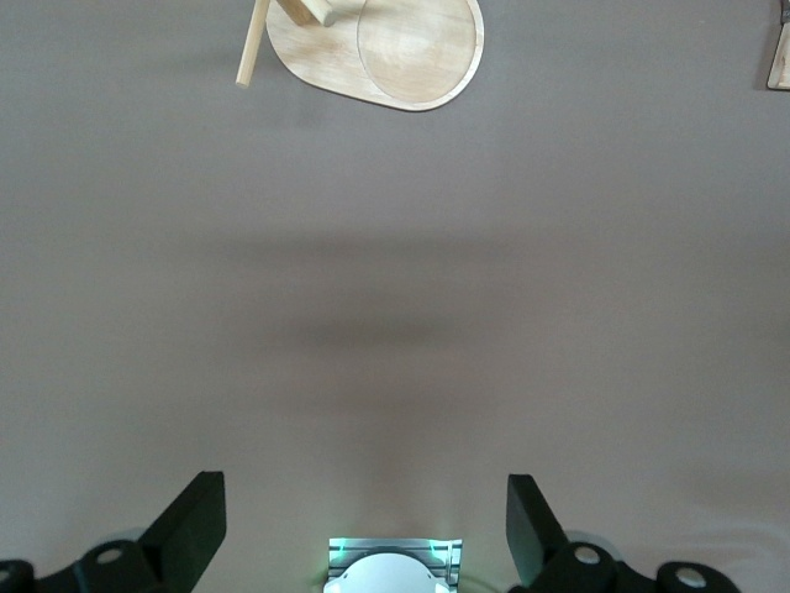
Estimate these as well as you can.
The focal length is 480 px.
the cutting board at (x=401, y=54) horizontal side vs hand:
right
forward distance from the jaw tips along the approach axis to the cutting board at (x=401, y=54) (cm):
34.4
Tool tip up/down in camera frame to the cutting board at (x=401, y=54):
up
